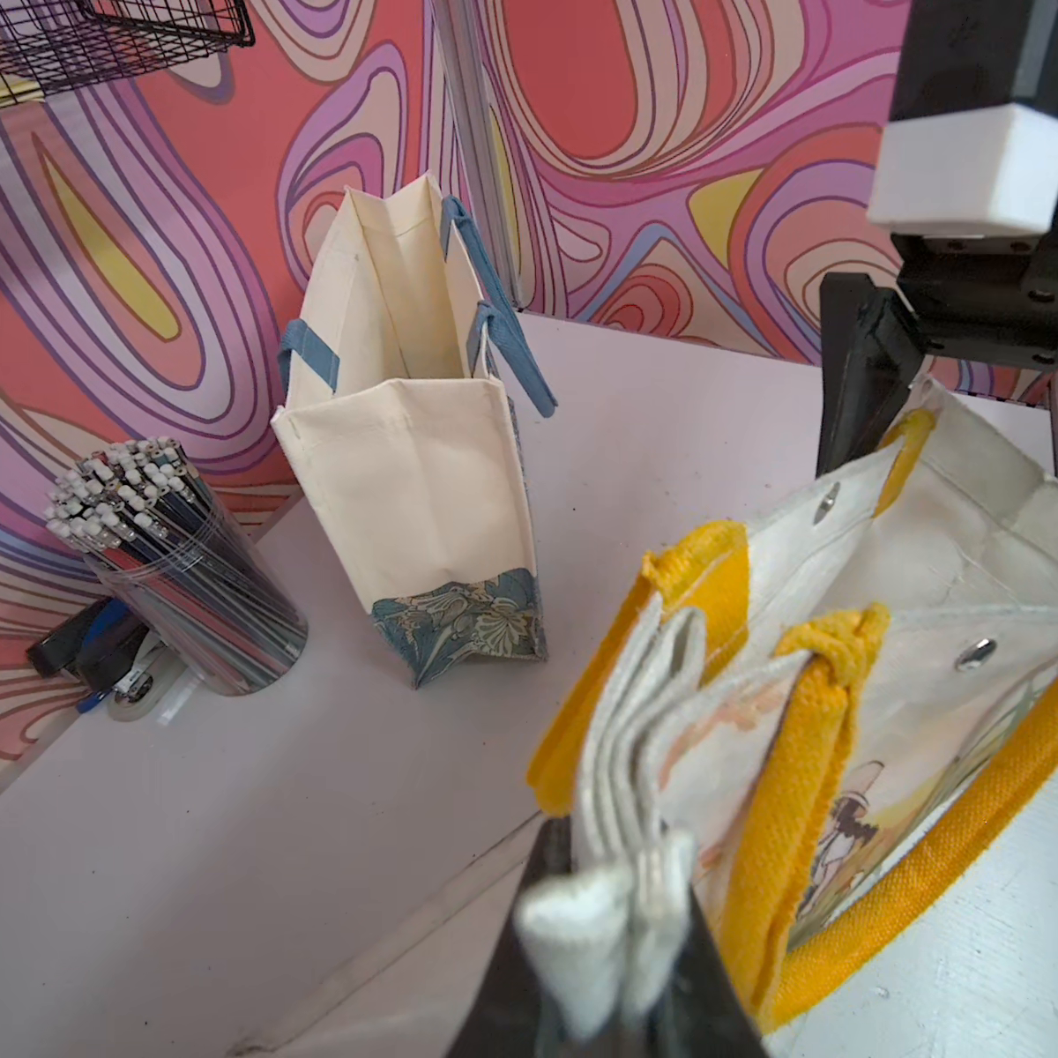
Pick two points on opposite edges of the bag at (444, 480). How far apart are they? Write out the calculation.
True size: about 35.4 cm
Edges: (329, 229), (526, 658)
Apparent size = sqrt((526 - 329)^2 + (658 - 229)^2) = 472 px
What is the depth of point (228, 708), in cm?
47.0
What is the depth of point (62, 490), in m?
0.36
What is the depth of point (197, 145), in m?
0.50
